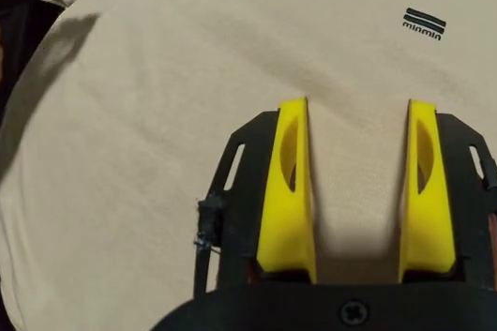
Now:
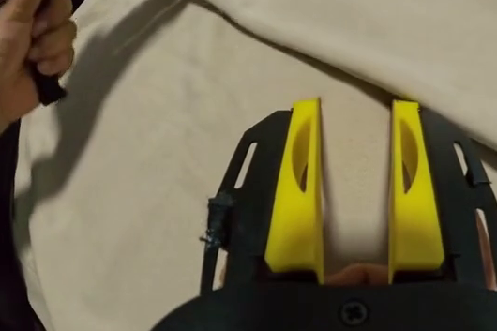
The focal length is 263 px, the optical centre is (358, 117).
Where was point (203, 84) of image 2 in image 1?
[155, 159]
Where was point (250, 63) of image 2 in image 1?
[201, 132]
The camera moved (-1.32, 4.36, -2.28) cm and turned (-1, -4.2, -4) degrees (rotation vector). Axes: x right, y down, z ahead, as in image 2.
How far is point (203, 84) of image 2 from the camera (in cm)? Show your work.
In image 1: (155, 159)
Lens distortion: too large to triangulate
Estimated depth ~ 19.0 cm
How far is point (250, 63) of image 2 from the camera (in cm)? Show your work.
In image 1: (201, 132)
Lens distortion: too large to triangulate
Estimated depth ~ 19.9 cm
